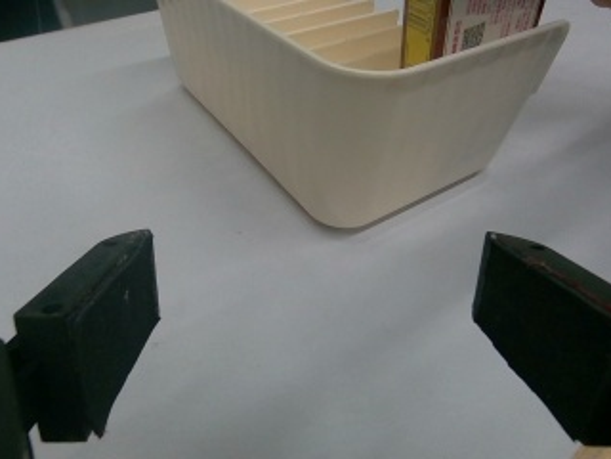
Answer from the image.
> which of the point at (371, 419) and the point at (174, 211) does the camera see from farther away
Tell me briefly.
The farther one is the point at (174, 211).
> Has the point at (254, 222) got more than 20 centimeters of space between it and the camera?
Yep
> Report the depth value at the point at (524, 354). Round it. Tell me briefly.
Estimated at 9 centimeters.
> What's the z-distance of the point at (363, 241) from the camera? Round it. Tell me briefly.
The camera is 30 centimeters from the point at (363, 241).
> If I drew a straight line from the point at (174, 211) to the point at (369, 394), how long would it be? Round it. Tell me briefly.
Straight line: 19 centimeters.
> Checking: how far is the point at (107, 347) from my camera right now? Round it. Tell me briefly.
It's about 7 centimeters away.
